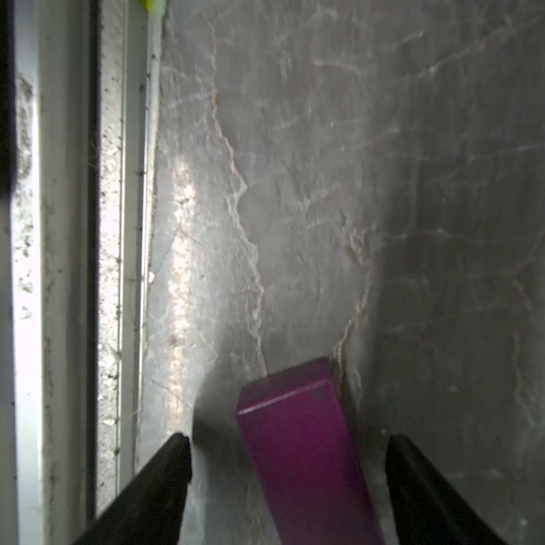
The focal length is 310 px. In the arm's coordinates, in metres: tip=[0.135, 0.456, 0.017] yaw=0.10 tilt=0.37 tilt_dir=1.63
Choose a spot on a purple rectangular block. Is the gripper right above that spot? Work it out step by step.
Purple rectangular block: pixel (305, 453)
Where the gripper would land: (297, 447)
Gap right in the image ~ 0.002 m
Gap up in the image ~ 0.005 m
Image right, in the arm's axes = (cos(yaw), sin(yaw)) = (cos(0.10), sin(0.10)) = (0.995, 0.100)
Image up, in the arm's axes = (-sin(yaw), cos(yaw)) = (-0.100, 0.995)
Move = gap right * image right + gap up * image up = 0.002 * (0.995, 0.100) + 0.005 * (-0.100, 0.995) = (0.001, 0.005) m
New position = tip + move = (0.135, 0.456) + (0.001, 0.005) = (0.136, 0.461) m
Distance to move = sqrt(0.001**2 + 0.005**2) = 0.005 m
Lined up (within 0.02 m)? 0.005 < 0.02, so yes
